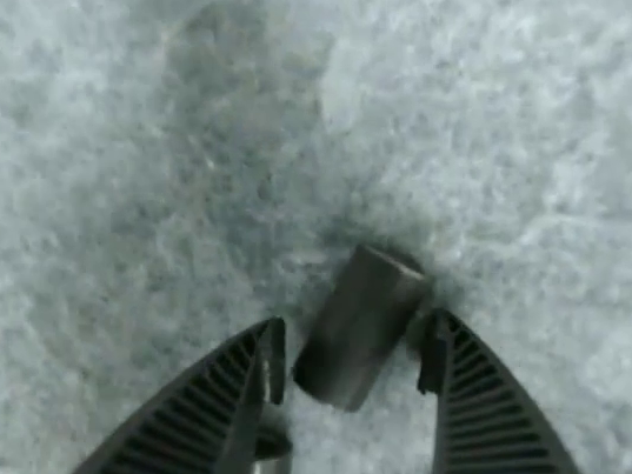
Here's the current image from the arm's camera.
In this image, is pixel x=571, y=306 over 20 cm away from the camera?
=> No
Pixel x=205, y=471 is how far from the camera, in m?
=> 0.083
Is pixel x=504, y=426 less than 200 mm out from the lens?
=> Yes
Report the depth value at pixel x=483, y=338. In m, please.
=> 0.116
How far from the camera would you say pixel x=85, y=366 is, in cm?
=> 13.8
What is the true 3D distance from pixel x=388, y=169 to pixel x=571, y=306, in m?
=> 0.049
